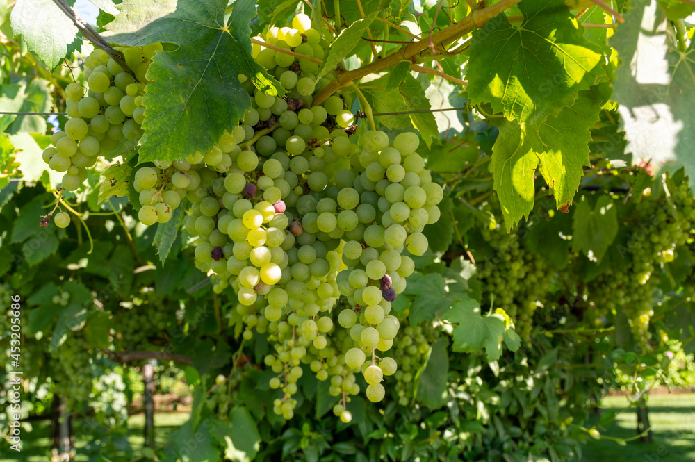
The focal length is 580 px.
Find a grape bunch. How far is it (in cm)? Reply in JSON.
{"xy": [304, 223], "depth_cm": 41.8}
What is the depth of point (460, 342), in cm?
65.2
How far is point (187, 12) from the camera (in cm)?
41.4
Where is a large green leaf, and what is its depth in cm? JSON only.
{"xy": [543, 155], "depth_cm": 47.1}
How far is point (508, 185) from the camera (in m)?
0.484
